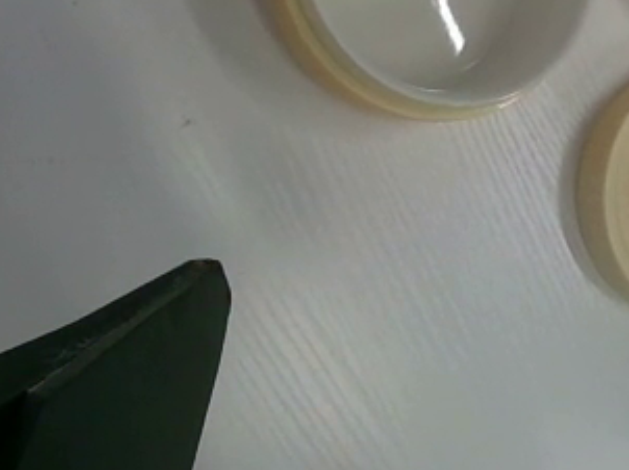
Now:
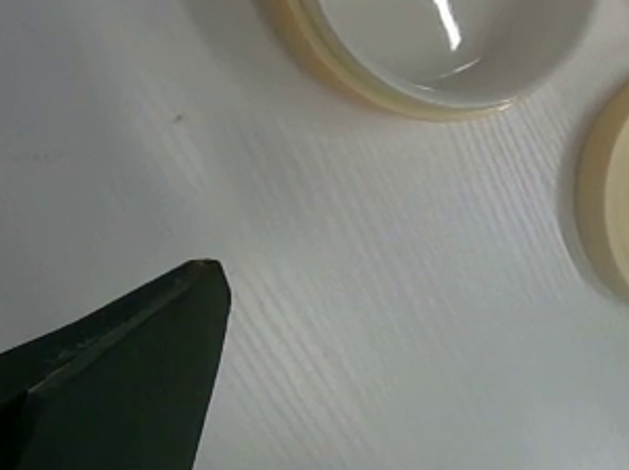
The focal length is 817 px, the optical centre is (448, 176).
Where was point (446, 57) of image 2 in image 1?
[448, 61]
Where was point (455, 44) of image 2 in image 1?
[458, 50]
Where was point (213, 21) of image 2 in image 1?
[219, 30]
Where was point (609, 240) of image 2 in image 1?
[610, 239]
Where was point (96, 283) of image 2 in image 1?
[108, 284]
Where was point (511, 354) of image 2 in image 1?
[516, 353]
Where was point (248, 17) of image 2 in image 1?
[253, 25]
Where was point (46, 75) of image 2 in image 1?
[60, 83]
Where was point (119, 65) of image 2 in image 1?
[129, 73]
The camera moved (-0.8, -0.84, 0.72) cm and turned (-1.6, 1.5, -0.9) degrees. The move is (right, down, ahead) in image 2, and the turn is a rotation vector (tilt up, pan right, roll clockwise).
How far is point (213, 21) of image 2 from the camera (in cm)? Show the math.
Same point in image 1: (219, 30)
Lens distortion: small
Without the rotation = (219, 30) rotated by (1.6, -1.5, 0.9) degrees = (197, 1)
Parallax in y = 1 − 21 = -20 px
Pixels from centre = 1 − 176 = -175 px
Depth = (focal length × move down − pixels from centre × move ahead) ÷ parallax = (817 × (-0.84) − (-175) × 0.72) ÷ (-20) = (-686.28 − (-126)) ÷ (-20) = -560.28 ÷ (-20) = 28.0 cm
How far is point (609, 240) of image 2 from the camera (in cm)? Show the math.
Same point in image 1: (610, 239)
Lens distortion: small
Without the rotation = (610, 239) rotated by (1.6, -1.5, 0.9) degrees = (587, 218)
Parallax in x = 587 − 609 = -22 px
Pixels from centre = 587 − 448 = 139 px
Depth = (focal length × move right − pixels from centre × move ahead) ÷ parallax = (817 × (-0.8) − 139 × 0.72) ÷ (-22) = (-653.6 − 100.08) ÷ (-22) = -753.68 ÷ (-22) = 34.3 cm
